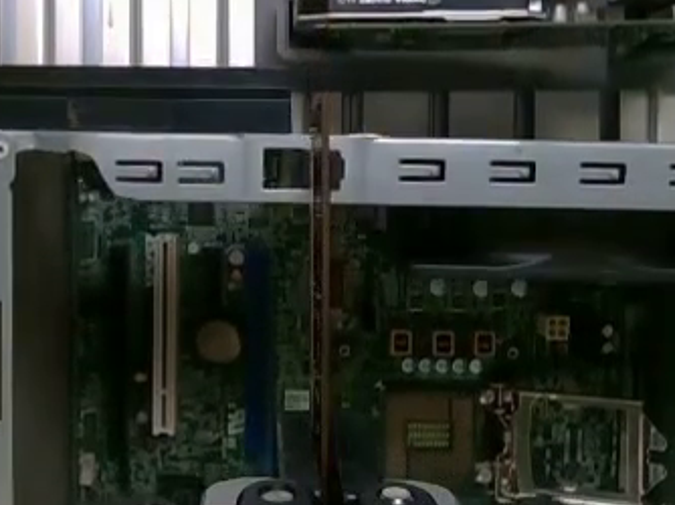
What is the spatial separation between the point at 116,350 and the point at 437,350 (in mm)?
141

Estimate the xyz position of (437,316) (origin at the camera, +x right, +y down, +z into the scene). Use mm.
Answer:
(44, 28, 364)

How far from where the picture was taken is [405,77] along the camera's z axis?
0.36 meters

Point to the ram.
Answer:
(318, 306)

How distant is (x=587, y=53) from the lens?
0.36m

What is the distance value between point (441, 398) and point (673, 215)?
168mm

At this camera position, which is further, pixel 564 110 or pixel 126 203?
pixel 564 110

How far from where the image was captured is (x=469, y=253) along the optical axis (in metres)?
0.22

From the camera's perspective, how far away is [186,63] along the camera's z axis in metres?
0.35

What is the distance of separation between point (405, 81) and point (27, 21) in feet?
0.57

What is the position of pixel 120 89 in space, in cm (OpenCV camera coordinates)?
(-6.0, -4.5, 21.5)

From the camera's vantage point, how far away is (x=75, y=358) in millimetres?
352

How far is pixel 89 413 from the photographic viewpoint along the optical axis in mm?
355

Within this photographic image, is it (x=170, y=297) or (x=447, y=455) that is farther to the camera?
(x=447, y=455)

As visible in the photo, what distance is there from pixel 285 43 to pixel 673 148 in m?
0.17

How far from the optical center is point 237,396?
14.19 inches

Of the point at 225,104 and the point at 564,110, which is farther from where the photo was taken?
the point at 564,110

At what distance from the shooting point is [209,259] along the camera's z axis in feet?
1.15
